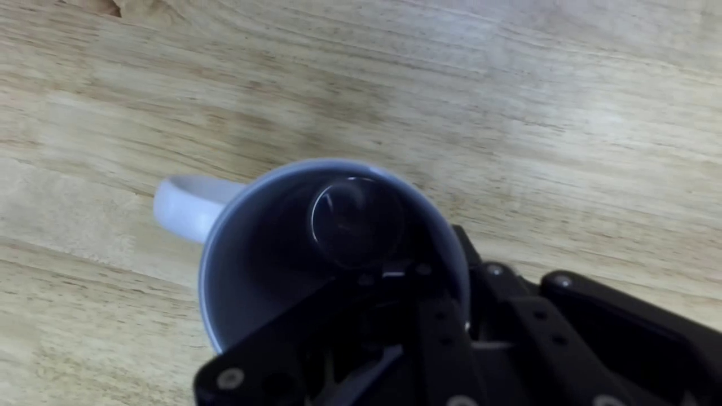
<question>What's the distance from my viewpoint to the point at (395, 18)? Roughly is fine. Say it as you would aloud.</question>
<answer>two hundred thirty-nine millimetres</answer>
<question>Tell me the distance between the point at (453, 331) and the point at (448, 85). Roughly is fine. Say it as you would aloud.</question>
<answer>one hundred eighty-one millimetres</answer>
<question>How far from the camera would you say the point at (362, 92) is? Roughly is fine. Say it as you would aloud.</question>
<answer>two hundred forty-five millimetres</answer>
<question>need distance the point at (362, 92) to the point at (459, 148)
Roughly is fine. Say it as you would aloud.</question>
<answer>sixty-six millimetres</answer>
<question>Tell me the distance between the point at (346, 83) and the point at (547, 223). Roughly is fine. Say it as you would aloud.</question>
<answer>one hundred forty-six millimetres</answer>
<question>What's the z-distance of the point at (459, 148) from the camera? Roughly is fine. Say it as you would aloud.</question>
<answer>two hundred forty-six millimetres</answer>
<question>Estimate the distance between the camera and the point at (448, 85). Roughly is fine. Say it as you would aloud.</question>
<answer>two hundred forty-two millimetres</answer>
